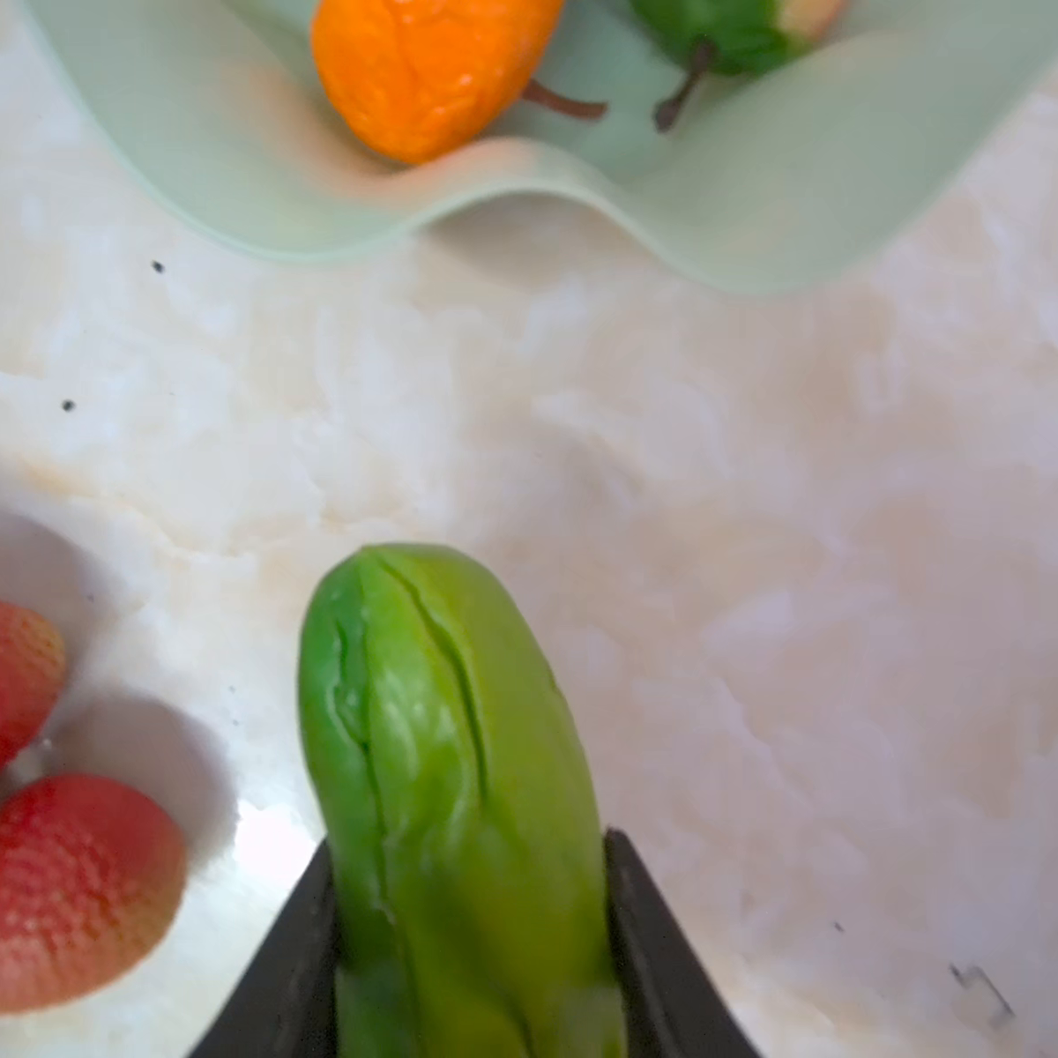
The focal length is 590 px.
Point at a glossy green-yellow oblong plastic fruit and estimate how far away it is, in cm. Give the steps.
Position in the image: (444, 733)
Endpoints: (325, 822), (593, 789)
Size in pixels = sqrt((593 - 325)^2 + (822 - 789)^2) = 270 px
Physical size ≈ 3.5 cm
Depth = focal length * physical size / size in pixels = 590 * 3.5 / 270 = 7.6 cm
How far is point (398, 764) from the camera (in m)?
0.071
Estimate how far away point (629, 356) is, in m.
0.142
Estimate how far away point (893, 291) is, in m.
0.146
